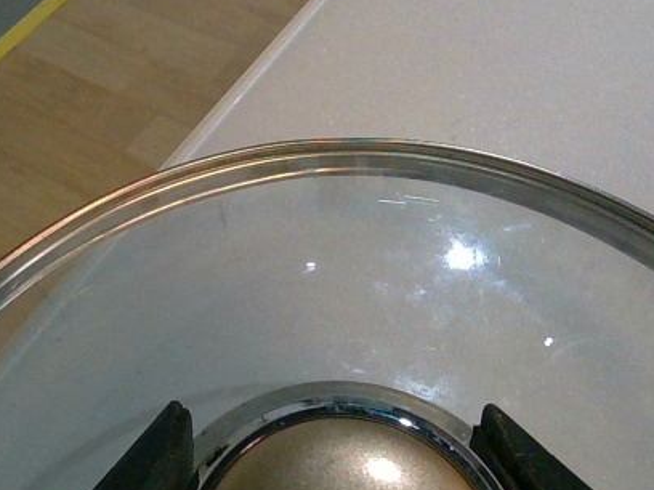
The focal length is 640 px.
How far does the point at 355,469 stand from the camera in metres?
0.080

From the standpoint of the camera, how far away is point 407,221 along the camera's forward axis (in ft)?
0.631

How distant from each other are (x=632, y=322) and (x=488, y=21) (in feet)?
0.663

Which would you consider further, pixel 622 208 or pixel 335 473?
pixel 622 208

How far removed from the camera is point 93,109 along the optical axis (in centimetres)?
137.5

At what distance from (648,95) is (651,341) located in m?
0.164

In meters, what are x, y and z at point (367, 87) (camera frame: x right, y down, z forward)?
(0.019, -0.075, 0.315)

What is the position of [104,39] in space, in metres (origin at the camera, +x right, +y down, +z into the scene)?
(-0.525, -0.486, 1.506)

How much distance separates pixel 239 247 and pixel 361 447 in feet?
0.382

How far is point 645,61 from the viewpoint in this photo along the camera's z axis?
0.323 m

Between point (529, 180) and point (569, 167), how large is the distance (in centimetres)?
11.3

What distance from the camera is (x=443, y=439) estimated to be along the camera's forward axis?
3.32 inches

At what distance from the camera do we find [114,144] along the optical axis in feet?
4.310

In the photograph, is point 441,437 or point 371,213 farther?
point 371,213

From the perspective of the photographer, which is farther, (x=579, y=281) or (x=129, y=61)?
(x=129, y=61)

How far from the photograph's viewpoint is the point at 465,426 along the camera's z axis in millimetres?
88

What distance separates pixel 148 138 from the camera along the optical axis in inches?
52.07

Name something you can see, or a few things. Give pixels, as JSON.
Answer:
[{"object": "lid", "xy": [401, 268]}]
